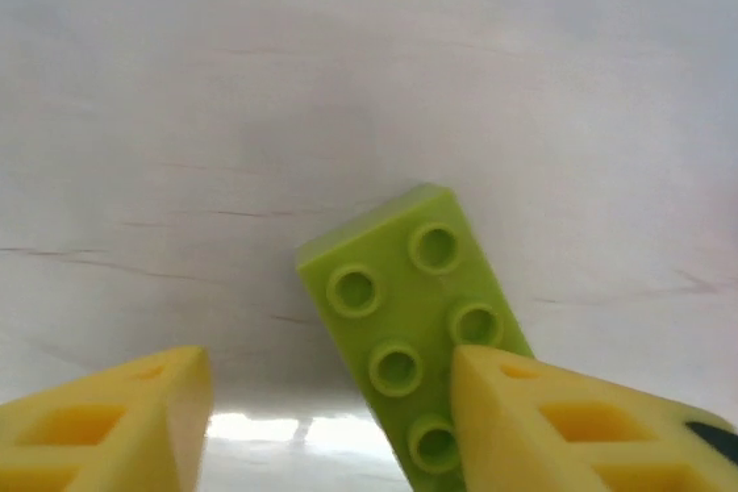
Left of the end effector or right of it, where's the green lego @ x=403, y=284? right
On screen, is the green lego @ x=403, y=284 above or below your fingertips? above
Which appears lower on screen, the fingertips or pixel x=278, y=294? the fingertips
